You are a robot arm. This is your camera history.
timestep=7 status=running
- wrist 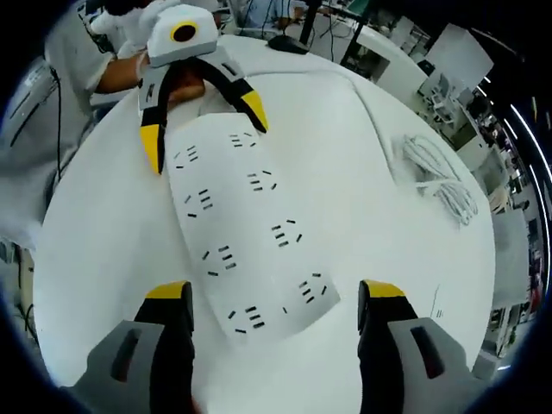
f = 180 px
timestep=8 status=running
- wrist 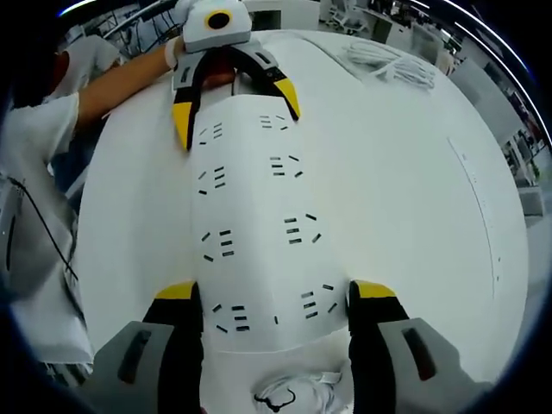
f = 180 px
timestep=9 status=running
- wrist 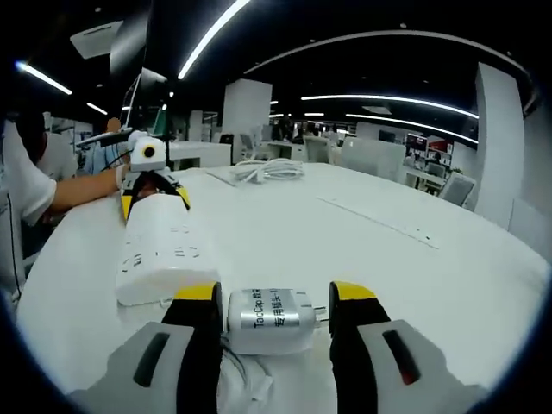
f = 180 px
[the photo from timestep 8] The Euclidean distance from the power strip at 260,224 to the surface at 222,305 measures 0.057 m.
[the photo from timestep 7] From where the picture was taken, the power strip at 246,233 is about 0.120 m away.
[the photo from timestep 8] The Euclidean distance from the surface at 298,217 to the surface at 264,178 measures 0.035 m.
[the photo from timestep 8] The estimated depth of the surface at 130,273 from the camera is 0.124 m.
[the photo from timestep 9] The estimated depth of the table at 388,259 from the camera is 0.195 m.
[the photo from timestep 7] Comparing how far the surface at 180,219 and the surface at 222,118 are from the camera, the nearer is the surface at 180,219.
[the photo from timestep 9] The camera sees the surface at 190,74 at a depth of 3.762 m.
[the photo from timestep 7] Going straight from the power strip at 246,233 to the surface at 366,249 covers 0.129 m.
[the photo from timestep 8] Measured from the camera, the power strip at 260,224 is 0.108 m away.
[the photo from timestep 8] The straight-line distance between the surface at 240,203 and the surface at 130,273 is 0.133 m.
